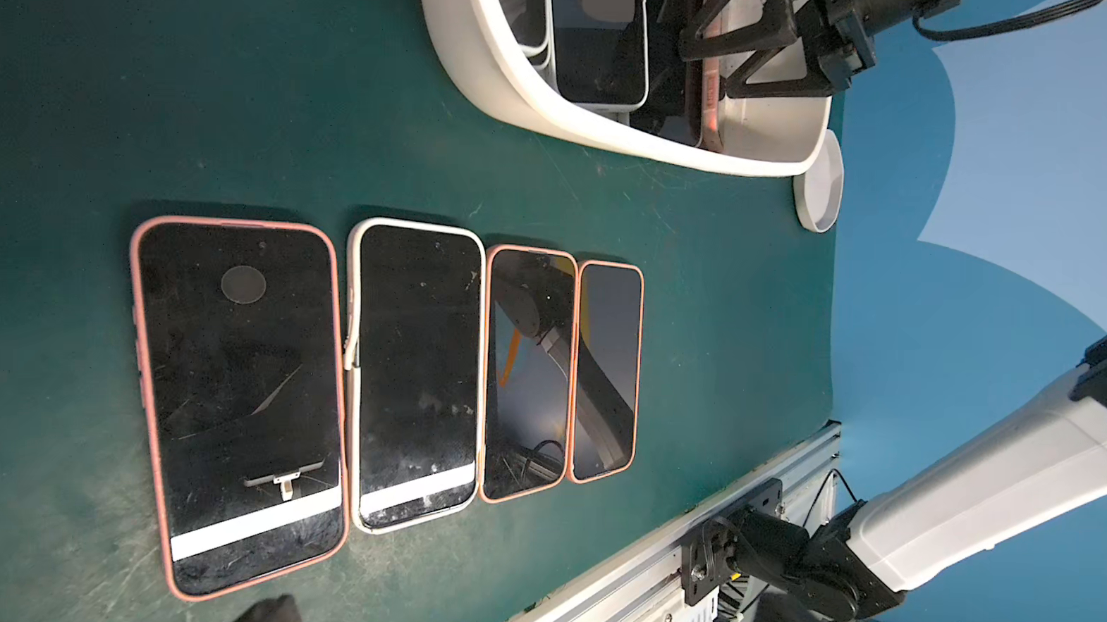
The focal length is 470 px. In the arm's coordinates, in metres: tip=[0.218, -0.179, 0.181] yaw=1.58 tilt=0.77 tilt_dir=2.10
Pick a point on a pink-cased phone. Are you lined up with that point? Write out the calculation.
Pink-cased phone: pixel (158, 221)
Spot straight below the gripper: (303, 410)
Offset right in the picture: about -0.047 m
Offset up in the picture: about 0.078 m
Picture right, in the arm's axes = (cos(yaw), sin(yaw)) = (cos(1.58), sin(1.58)) = (-0.009, 1.000)
Picture up, in the arm's axes = (-sin(yaw), cos(yaw)) = (-1.000, -0.009)
Move = offset right * picture right + offset up * picture up = -0.047 * (-0.009, 1.000) + 0.078 * (-1.000, -0.009) = (-0.078, -0.048) m
New position = tip + move = (0.218, -0.179) + (-0.078, -0.048) = (0.140, -0.227) m
Distance to move = sqrt((-0.078)^2 + (-0.048)^2) = 0.092 m
Lined up (within 0.02 m)? 0.092 >= 0.02, so no
